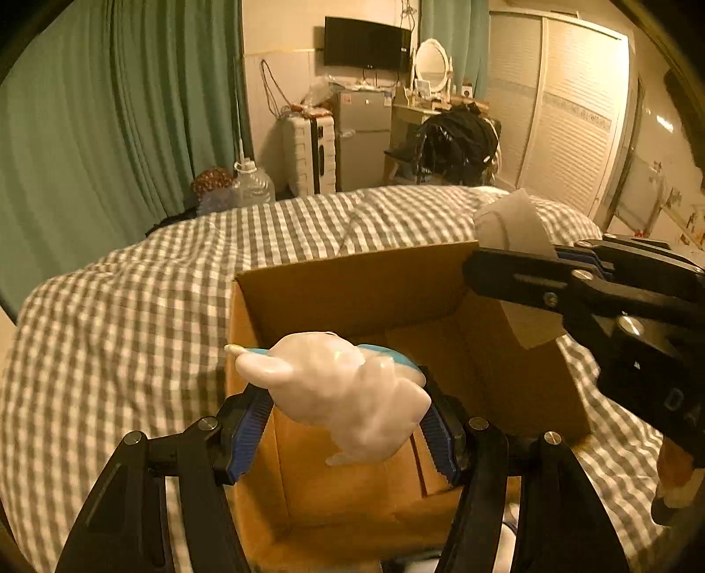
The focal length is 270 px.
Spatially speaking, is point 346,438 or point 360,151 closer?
point 346,438

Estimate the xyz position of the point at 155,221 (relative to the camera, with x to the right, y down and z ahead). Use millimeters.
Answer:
(-1468, -622, 1702)

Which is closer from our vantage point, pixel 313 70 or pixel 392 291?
pixel 392 291

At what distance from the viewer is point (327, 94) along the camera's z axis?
1511mm

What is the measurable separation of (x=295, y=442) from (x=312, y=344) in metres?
0.166

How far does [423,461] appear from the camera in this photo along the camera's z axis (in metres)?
0.198

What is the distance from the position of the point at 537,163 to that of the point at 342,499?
2.757 m

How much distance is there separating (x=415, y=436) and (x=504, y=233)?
0.191 m

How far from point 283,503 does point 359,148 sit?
6.376 ft

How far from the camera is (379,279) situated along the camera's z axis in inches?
8.49

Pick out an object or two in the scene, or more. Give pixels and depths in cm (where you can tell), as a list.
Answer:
- grey checked cover (123, 318): 20.3 cm
- blue scarf (393, 355)
- open cardboard box (352, 290): 21.9 cm
- small fridge (361, 136): 161.5 cm
- ring (511, 229)
- wardrobe (568, 123)

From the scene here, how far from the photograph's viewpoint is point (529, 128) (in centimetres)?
164.4

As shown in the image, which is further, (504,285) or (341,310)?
(341,310)

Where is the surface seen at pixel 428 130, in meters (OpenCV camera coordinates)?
(0.423, -0.835, 1.092)

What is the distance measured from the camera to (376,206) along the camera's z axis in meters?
0.377

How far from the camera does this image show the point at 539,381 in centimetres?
16.4

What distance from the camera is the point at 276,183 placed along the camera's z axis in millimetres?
2005

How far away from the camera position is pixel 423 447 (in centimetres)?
20.7
